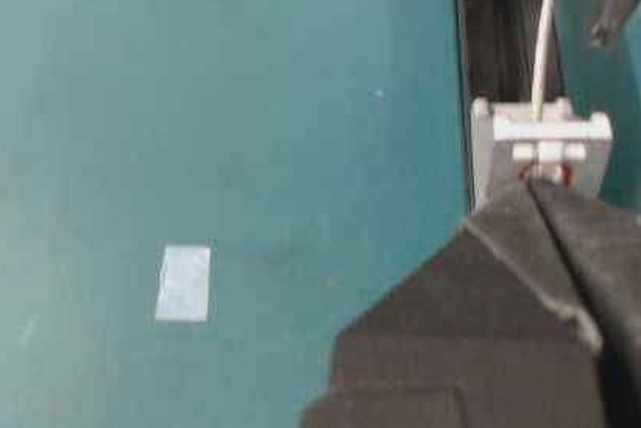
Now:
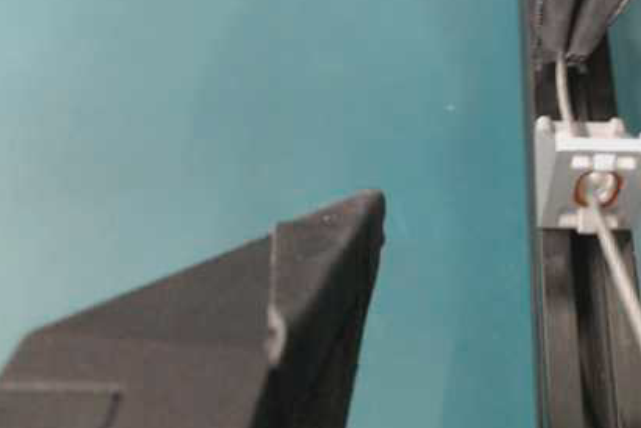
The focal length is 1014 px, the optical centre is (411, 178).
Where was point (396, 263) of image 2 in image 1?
[320, 271]
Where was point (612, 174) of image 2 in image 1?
[559, 165]
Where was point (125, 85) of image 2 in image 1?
[8, 77]
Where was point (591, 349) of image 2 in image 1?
hidden
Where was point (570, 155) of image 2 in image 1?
[510, 144]
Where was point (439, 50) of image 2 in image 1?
[364, 29]
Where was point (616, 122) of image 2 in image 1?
[564, 103]
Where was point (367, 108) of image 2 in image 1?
[285, 96]
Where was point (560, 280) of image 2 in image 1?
hidden
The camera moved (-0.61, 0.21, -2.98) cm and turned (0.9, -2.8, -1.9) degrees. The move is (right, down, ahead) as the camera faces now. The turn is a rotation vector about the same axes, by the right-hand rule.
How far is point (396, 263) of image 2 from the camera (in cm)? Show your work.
Same point in image 1: (320, 271)
Lens distortion: small
With the camera's turn undone = (320, 271) rotated by (-0.9, 2.8, 1.9) degrees = (366, 285)
Parallax in x = 366 − 396 = -30 px
Pixels from centre = 366 − 411 = -45 px
Depth = (focal length × move right − pixels from centre × move ahead) / parallax = (1014 × (-0.61) − (-45) × (-2.98)) / (-30) = (-618.54 − 134.1) / (-30) = -752.64 / (-30) = 25.1 cm
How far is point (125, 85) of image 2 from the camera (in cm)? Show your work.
Same point in image 1: (8, 77)
Lens distortion: small
With the camera's turn undone = (8, 77) rotated by (-0.9, 2.8, 1.9) degrees = (68, 82)
Parallax in x = 68 − 125 = -57 px
Pixels from centre = 68 − 411 = -343 px
Depth = (focal length × move right − pixels from centre × move ahead) / parallax = (1014 × (-0.61) − (-343) × (-2.98)) / (-57) = (-618.54 − 1022.14) / (-57) = -1640.68 / (-57) = 28.8 cm
